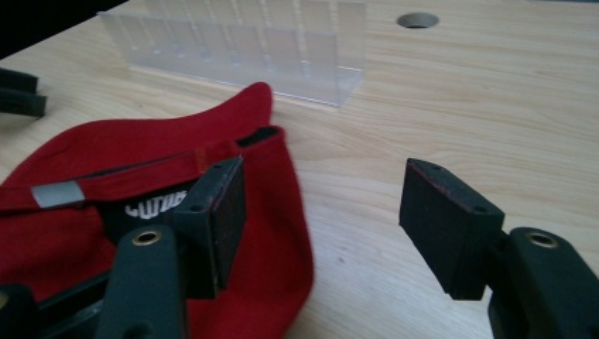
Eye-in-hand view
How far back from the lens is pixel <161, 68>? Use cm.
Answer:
36.4 cm.
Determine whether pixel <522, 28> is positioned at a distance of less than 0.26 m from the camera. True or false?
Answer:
false
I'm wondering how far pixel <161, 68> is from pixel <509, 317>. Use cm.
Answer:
Around 39.5 cm, point to point.
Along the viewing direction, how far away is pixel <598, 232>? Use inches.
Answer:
Maybe 6.8 in.
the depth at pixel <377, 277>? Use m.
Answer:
It's 0.170 m away.
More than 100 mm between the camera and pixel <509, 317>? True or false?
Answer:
false
